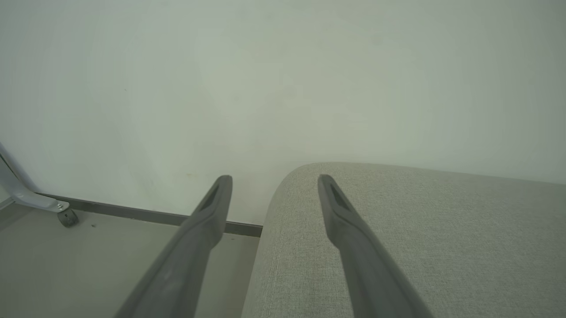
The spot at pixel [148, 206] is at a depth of 644 mm.
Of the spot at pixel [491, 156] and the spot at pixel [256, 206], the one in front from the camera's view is the spot at pixel [491, 156].
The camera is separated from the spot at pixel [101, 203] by 677 mm.
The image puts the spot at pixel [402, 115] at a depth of 376 mm.
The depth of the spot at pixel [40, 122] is 523 mm.
